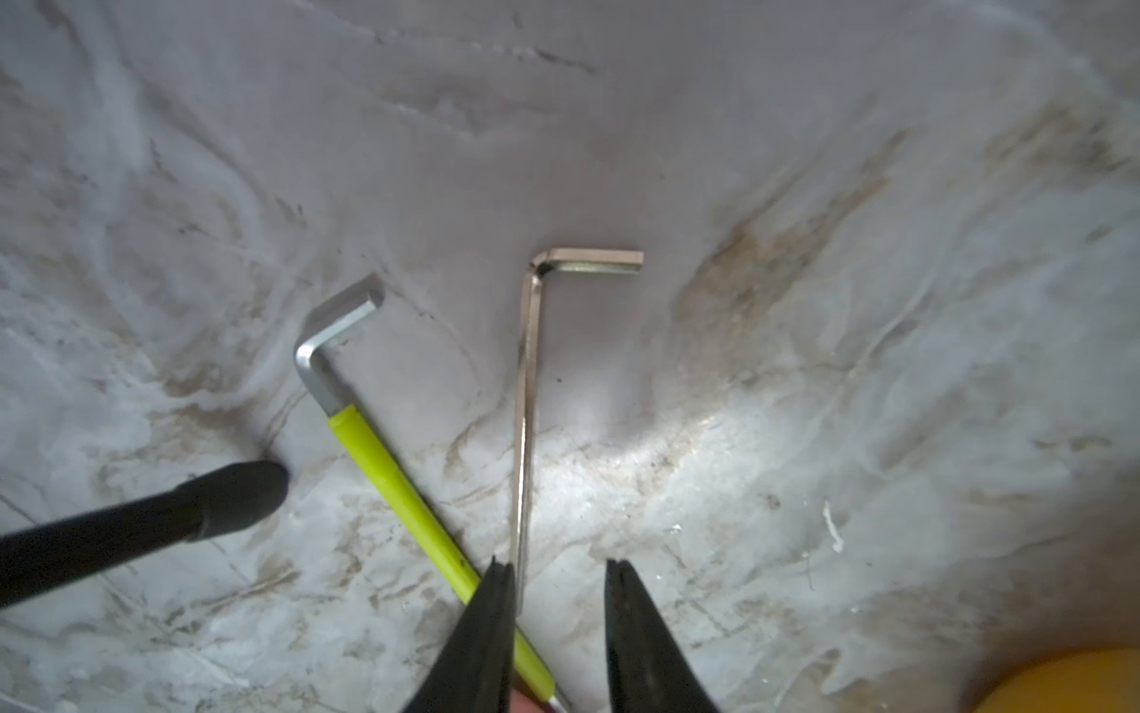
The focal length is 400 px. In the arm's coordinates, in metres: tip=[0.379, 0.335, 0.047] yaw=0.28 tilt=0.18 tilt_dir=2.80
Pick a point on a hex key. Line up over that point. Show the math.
Hex key: at (564, 258)
Where the gripper would land: (578, 499)
Offset right in the image ~ -0.006 m
Offset up in the image ~ 0.067 m
Image right, in the arm's axes = (cos(yaw), sin(yaw)) = (cos(0.28), sin(0.28)) = (0.961, 0.276)
Image up, in the arm's axes = (-sin(yaw), cos(yaw)) = (-0.276, 0.961)
Move = offset right * image right + offset up * image up = -0.006 * (0.961, 0.276) + 0.067 * (-0.276, 0.961) = (-0.024, 0.063) m
Goal = tip + move = (0.379, 0.335) + (-0.024, 0.063) = (0.355, 0.398) m
Length of the move = sqrt((-0.024)**2 + 0.063**2) = 0.067 m
Already lined up (within 0.02 m)? 0.067 >= 0.02, so no
